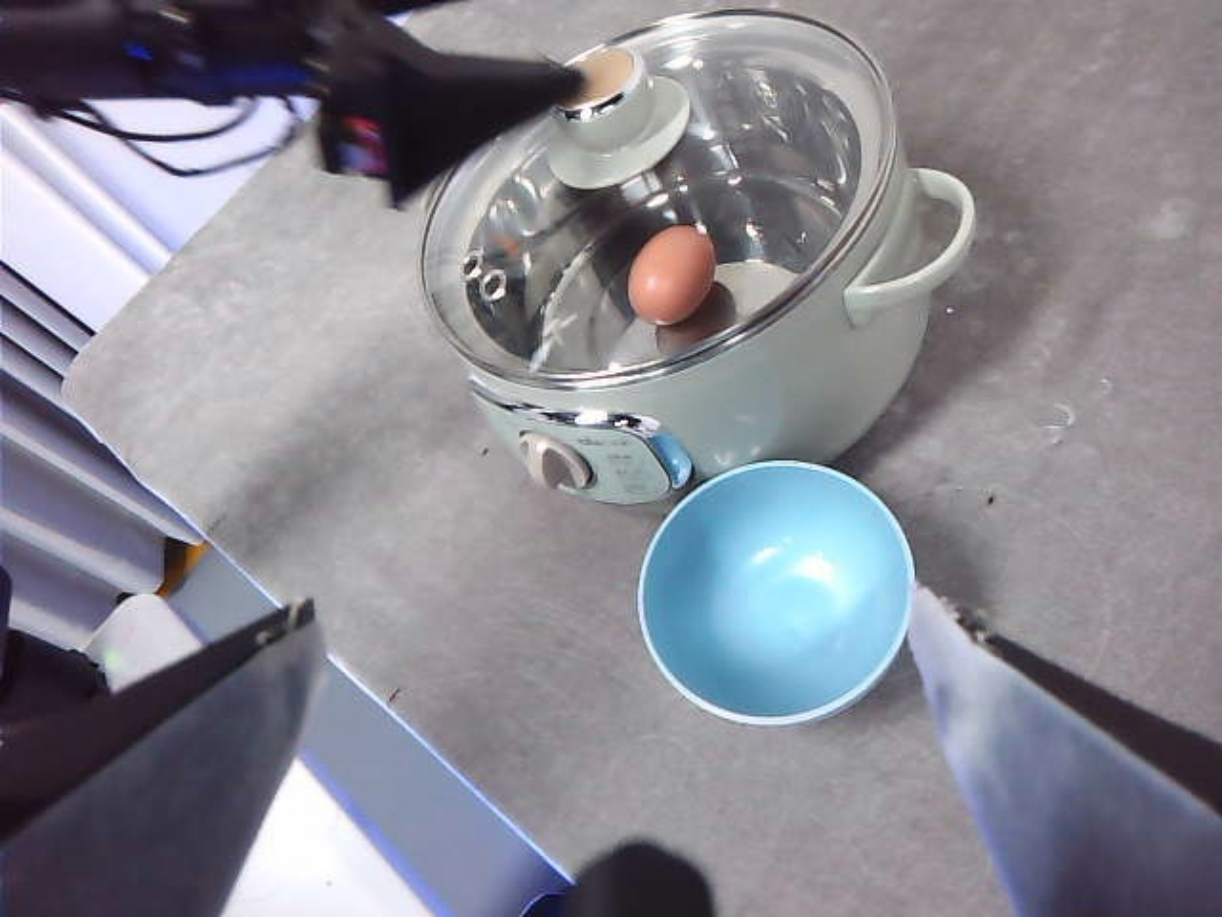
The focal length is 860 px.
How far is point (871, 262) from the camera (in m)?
0.355
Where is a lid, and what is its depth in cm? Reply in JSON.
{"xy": [778, 163], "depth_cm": 45.1}
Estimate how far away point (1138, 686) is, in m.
0.348
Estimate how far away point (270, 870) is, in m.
0.452
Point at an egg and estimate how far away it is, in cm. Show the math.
Pixel: (673, 268)
Edges: (672, 226), (672, 323)
Size in pixels = 323 - 226 = 97 px
True size ≈ 5.1 cm
Distance from the camera = focal length * true size / size in pixels = 860 * 5.1 / 97 = 45.2 cm
